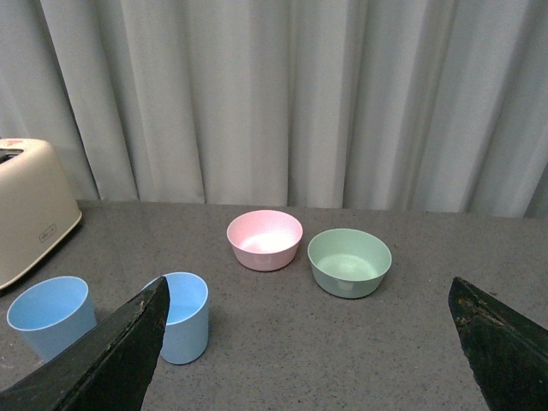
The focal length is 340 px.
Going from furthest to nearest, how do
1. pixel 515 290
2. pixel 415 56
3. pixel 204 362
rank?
pixel 415 56 → pixel 515 290 → pixel 204 362

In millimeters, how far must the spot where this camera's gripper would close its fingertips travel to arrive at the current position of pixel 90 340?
55

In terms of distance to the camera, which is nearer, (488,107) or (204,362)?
(204,362)

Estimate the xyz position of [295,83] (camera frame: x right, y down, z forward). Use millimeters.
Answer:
(38, -223, 601)

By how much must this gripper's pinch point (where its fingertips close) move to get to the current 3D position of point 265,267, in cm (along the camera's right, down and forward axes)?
(-2.1, 6.5, 41.3)

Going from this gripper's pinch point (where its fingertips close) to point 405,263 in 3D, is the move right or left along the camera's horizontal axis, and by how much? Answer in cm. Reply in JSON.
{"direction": "right", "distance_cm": 20.0}

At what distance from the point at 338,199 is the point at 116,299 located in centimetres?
43.9

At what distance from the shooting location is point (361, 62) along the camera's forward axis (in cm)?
58.5

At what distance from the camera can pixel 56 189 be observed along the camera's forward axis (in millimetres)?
564

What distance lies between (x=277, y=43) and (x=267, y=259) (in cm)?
34.3

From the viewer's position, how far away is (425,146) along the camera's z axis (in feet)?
2.201

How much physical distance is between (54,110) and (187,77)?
25.5cm

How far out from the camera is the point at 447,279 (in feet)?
1.662

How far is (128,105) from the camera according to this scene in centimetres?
62.2

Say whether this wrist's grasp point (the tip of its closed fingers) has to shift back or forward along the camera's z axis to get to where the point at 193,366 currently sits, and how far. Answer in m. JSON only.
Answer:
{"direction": "forward", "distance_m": 0.285}

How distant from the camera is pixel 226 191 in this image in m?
0.705

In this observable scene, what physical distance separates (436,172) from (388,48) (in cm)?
26.4

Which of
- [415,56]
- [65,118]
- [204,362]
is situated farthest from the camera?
[65,118]

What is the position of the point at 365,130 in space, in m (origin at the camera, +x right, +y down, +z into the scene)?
(0.172, -0.150, 0.646)

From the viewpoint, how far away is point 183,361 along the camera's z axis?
0.381 meters

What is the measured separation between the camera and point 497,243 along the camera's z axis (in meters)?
0.585

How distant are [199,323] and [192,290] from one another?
5.1 centimetres

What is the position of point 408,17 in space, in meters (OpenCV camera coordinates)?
(0.208, -0.299, 0.526)

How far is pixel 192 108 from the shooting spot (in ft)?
2.015

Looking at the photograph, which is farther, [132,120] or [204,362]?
[132,120]

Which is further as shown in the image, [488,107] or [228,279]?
[488,107]

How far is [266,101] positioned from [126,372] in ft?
1.827
